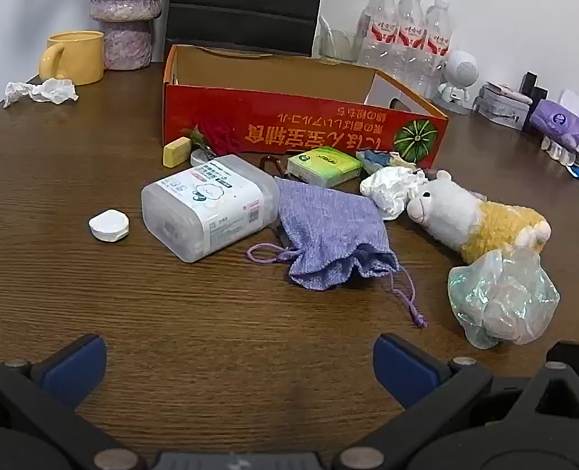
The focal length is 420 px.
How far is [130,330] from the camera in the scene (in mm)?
230

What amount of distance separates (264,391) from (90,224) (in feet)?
0.57

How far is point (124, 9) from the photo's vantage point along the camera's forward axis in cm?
59.1

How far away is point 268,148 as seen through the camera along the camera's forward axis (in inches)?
17.70

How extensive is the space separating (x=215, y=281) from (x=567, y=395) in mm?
233

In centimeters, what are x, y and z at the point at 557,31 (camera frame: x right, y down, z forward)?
(69.5, -50.4, 81.3)

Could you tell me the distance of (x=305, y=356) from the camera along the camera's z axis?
24.2cm

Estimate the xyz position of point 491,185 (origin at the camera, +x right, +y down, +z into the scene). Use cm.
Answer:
(27.9, -6.7, 52.9)

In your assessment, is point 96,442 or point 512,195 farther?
point 512,195

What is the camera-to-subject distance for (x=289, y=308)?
27.1 centimetres

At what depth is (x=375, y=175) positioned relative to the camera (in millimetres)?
407

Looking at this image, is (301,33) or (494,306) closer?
(494,306)

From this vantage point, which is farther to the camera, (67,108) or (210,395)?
(67,108)

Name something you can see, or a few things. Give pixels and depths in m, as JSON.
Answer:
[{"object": "pouch", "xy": [327, 234], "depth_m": 0.297}, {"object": "yellow block", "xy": [176, 151], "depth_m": 0.389}, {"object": "plastic tub", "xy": [209, 215], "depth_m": 0.271}]

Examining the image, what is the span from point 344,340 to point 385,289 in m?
0.07

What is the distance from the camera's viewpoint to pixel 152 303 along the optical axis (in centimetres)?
25.2

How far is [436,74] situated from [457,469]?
908mm

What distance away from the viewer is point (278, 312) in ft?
0.88
